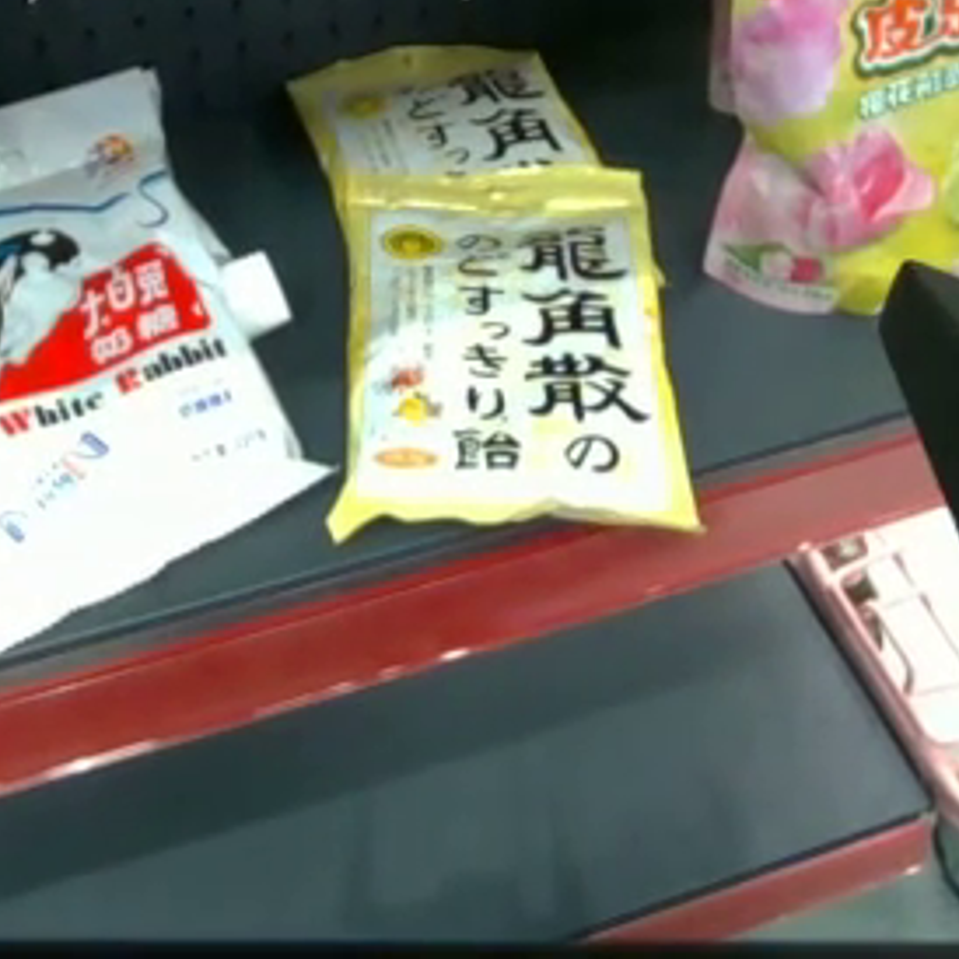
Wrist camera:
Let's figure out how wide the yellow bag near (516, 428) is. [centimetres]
12.2 centimetres

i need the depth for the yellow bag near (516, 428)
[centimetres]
42.8 centimetres

